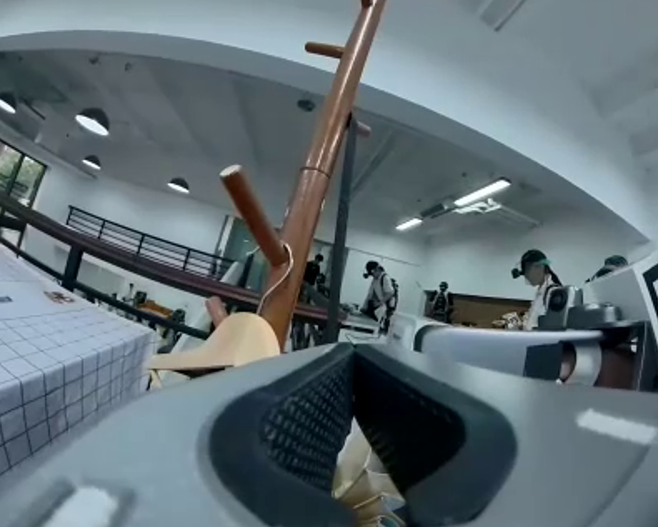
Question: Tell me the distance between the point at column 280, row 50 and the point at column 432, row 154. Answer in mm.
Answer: The 3D distance between the point at column 280, row 50 and the point at column 432, row 154 comes to 3116 mm.

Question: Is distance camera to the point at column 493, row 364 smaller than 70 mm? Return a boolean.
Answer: False

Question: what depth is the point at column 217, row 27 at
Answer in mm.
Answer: Looking through the camera, the point at column 217, row 27 is about 984 mm away.

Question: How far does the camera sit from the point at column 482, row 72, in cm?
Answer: From where the picture was taken, the point at column 482, row 72 is about 124.3 cm away.

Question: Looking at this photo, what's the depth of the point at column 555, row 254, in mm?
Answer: The distance from the camera to the point at column 555, row 254 is 3103 mm.

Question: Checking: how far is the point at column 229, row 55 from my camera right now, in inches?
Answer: The distance from the camera to the point at column 229, row 55 is 41.5 in.

